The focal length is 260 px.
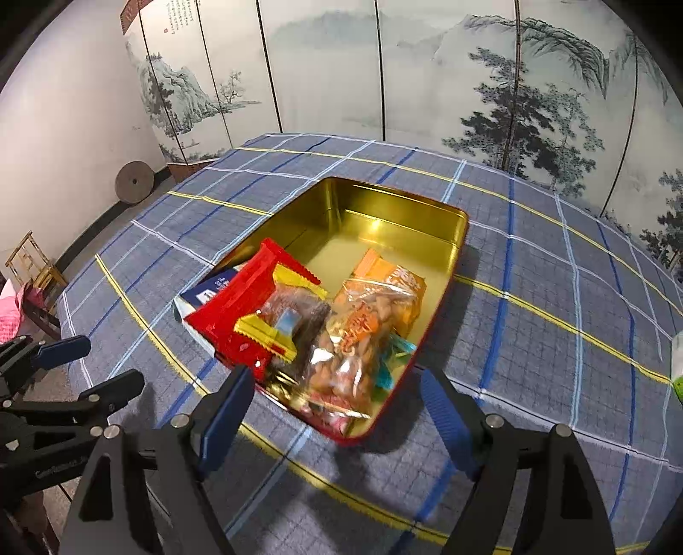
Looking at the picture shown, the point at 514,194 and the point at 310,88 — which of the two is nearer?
the point at 514,194

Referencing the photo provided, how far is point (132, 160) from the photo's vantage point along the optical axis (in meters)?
1.865

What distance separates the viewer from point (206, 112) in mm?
1164

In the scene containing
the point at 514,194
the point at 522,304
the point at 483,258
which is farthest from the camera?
the point at 514,194

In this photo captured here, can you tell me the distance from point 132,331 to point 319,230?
0.257 metres

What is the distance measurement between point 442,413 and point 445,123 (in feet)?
3.254

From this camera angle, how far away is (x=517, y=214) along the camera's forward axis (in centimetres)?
30.7

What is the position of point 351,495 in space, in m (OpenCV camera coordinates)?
(0.009, 0.130, 0.134)

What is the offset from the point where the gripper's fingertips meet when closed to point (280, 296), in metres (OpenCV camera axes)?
(-0.037, -0.036, 0.034)

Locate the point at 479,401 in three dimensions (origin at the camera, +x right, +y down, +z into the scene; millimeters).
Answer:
(107, 79, 164)

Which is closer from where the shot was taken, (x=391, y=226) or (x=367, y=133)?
(x=391, y=226)

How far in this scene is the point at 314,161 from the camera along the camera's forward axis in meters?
0.452

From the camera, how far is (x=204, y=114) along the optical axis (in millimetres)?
1177

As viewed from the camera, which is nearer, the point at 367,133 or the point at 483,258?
the point at 483,258

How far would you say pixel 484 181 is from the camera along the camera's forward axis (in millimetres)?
372

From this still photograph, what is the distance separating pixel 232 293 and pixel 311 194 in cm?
16.9

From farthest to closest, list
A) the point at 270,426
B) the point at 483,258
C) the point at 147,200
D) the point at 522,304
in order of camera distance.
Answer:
the point at 147,200
the point at 483,258
the point at 522,304
the point at 270,426

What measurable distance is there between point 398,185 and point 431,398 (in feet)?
1.124

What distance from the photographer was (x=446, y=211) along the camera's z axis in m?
0.241

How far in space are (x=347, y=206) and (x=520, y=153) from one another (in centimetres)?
79.5

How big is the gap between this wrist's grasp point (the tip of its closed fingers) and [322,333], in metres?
0.040

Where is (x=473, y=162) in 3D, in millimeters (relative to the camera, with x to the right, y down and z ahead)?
(275, -268, 427)

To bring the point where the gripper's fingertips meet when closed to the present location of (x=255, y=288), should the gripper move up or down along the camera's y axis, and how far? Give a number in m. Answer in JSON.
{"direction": "up", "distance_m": 0.041}

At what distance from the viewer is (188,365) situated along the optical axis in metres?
0.205

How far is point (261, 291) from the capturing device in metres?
0.179

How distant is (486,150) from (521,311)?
31.92 inches

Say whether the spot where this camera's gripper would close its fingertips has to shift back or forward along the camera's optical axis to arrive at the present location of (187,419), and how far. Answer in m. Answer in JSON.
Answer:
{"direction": "back", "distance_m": 0.060}
